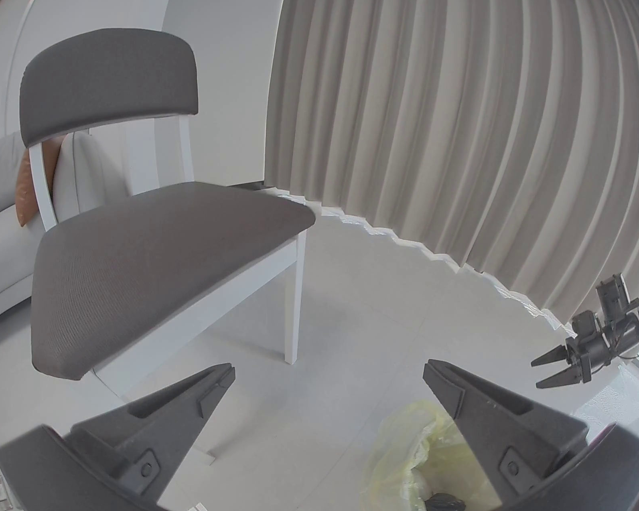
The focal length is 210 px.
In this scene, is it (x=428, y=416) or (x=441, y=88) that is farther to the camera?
(x=441, y=88)

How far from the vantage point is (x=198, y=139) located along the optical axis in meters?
1.353

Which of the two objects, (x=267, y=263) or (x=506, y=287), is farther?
(x=506, y=287)

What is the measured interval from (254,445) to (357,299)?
614 millimetres

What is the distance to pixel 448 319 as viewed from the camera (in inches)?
29.82

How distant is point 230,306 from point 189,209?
16.7 cm

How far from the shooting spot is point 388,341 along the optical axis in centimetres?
64.8

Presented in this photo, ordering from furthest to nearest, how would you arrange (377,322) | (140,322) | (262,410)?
(377,322) → (262,410) → (140,322)

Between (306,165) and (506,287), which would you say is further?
(306,165)

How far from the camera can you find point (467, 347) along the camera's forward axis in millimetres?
631

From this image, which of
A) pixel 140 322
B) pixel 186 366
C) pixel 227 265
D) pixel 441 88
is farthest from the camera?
pixel 441 88

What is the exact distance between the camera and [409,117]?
3.473ft

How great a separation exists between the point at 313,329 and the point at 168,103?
0.736 meters

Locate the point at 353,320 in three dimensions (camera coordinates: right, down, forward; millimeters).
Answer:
(123, 235, 719)

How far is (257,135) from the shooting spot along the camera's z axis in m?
1.733

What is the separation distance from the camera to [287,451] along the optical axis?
0.346m

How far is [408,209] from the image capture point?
1.232 metres

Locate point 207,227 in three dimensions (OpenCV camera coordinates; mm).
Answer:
(-141, -36, 241)

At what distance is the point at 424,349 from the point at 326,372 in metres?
0.357

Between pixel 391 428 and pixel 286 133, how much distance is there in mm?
2000

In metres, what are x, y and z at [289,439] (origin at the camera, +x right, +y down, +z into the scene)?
(-0.070, 0.420, 0.370)

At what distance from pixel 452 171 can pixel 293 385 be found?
129.4cm

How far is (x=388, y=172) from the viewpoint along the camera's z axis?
48.54 inches
